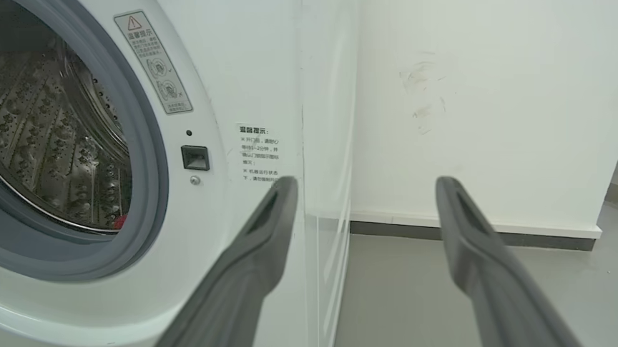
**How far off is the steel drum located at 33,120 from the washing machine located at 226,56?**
58 centimetres

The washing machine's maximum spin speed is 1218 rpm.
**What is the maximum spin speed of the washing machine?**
The washing machine's maximum spin speed is 1218 rpm.

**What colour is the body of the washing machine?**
The body of the washing machine is white.

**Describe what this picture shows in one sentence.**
Two dark gripper fingers reach into view in front of an open front-loading washing machine on the left, with a scuffed white surface and a grey floor to the right.

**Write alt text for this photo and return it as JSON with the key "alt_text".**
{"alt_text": "Gripper fingers in front of a white front-loading washing machine with its metal drum visible, beside a plain white surface with scuff marks."}

